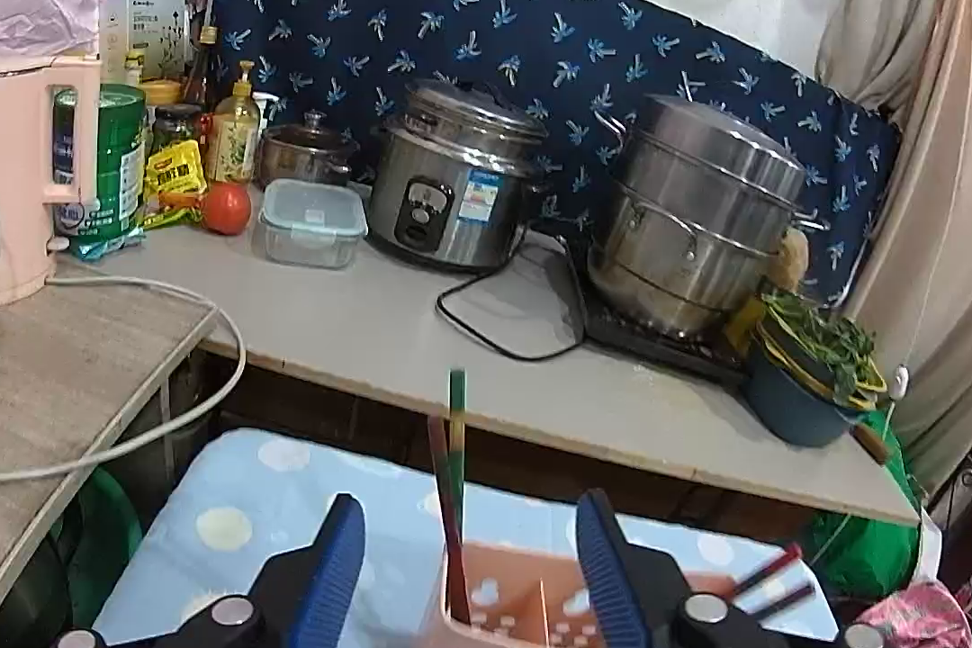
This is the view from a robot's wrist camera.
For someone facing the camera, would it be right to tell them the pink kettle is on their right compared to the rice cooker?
yes
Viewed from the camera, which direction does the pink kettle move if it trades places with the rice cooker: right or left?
right
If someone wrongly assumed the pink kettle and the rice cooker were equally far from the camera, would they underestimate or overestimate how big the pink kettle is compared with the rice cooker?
overestimate
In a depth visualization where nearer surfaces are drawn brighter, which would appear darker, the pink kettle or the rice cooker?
the rice cooker
